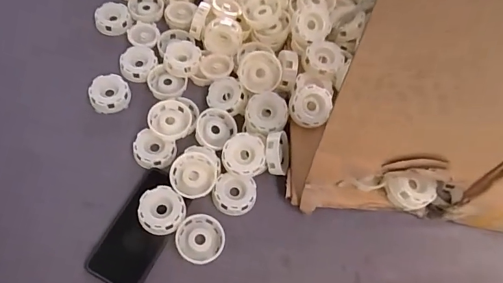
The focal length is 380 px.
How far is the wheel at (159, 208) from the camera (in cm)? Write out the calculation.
Edges: (162, 186), (162, 236)
Real size ≈ 6.7 cm
Size in the image = 236 - 186 = 50 px
Distance = focal length * real size / size in the image = 380 * 6.7 / 50 = 50.9 cm
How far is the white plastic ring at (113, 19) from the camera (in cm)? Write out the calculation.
Edges: (94, 19), (131, 19)
Real size ≈ 6.6 cm
Size in the image = 131 - 94 = 37 px
Distance = focal length * real size / size in the image = 380 * 6.6 / 37 = 67.8 cm
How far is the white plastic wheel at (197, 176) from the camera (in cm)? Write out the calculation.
Edges: (193, 147), (193, 199)
Real size ≈ 7.2 cm
Size in the image = 199 - 147 = 52 px
Distance = focal length * real size / size in the image = 380 * 7.2 / 52 = 52.6 cm
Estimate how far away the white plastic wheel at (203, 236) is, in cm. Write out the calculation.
Edges: (199, 214), (199, 265)
Real size ≈ 6.8 cm
Size in the image = 265 - 214 = 51 px
Distance = focal length * real size / size in the image = 380 * 6.8 / 51 = 50.7 cm
